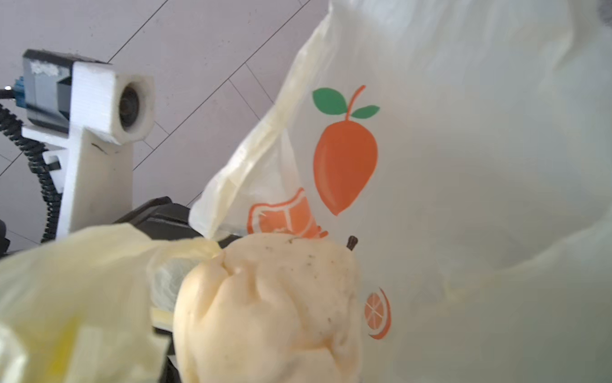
> is the point at (x=54, y=170) nearer to camera compared to the point at (x=347, y=330)
(A) No (B) Yes
(A)
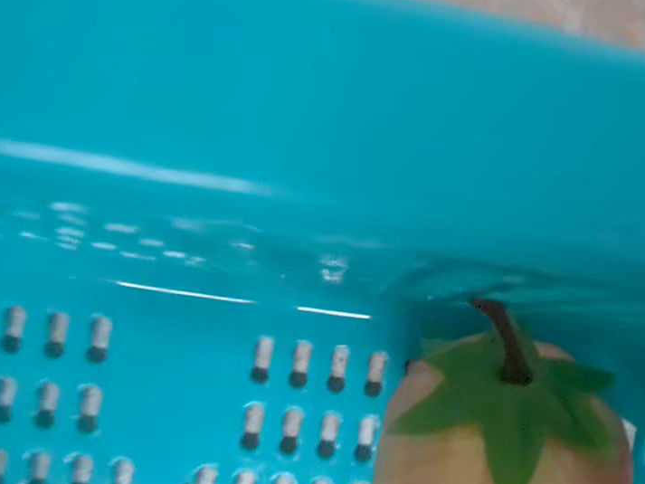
> is the point at (x=241, y=44) nearer to camera compared to the point at (x=118, y=309)
(A) Yes (B) No
(A)
